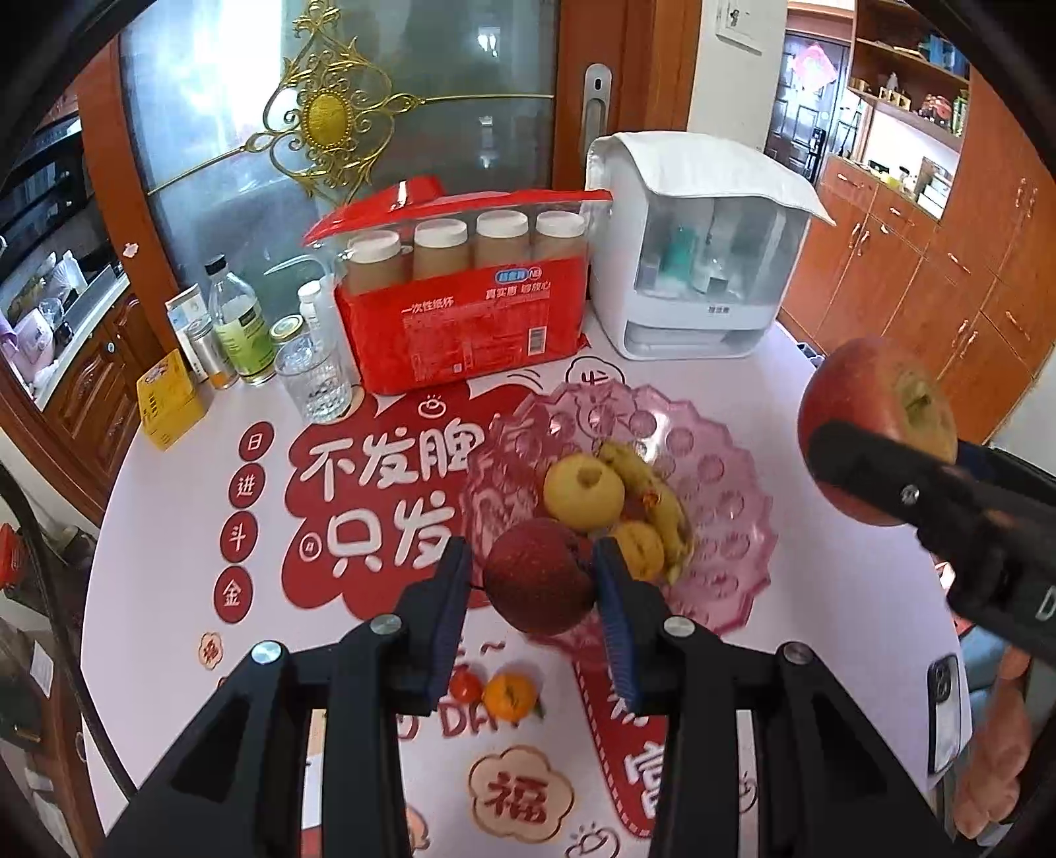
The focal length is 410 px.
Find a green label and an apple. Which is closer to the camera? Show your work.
Green label: pixel (247, 344), depth ≈ 43.5 cm
Apple: pixel (536, 579), depth ≈ 10.1 cm
Compare the depths: 10.1 < 43.5
Closer to the camera: apple
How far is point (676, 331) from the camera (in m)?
0.490
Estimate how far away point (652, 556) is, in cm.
30.5
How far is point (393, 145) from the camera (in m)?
0.394
